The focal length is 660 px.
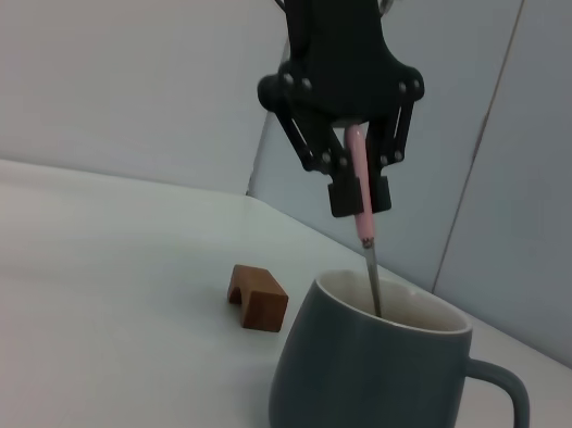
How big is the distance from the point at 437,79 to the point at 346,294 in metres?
0.45

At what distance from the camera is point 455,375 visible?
0.29 meters

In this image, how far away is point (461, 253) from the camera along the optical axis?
2.269ft

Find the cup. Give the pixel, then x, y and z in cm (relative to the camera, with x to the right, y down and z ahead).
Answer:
(368, 386), at (3.5, 7.5, 28.5)

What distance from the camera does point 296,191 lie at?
3.028 ft

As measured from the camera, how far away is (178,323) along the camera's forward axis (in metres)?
0.45

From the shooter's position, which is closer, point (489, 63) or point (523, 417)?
point (523, 417)

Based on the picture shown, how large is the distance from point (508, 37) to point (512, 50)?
0.02m

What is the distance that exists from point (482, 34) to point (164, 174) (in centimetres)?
46.9

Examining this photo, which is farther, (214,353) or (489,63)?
(489,63)

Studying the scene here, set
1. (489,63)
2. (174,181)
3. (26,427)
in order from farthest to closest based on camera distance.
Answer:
(174,181)
(489,63)
(26,427)

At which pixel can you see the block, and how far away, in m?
(258,297), 0.470 m

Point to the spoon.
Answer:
[362, 183]

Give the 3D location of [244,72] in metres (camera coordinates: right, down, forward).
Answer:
(-0.060, -0.204, 0.947)

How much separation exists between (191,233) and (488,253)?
30.8 centimetres

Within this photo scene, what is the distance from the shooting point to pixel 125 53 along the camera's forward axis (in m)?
0.86

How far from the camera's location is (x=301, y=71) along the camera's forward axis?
34.3 cm

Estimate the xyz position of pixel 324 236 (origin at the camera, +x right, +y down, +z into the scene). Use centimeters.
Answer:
(5.1, 2.9, 86.2)

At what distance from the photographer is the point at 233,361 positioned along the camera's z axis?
1.360 ft

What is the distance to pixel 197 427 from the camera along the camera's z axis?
327mm
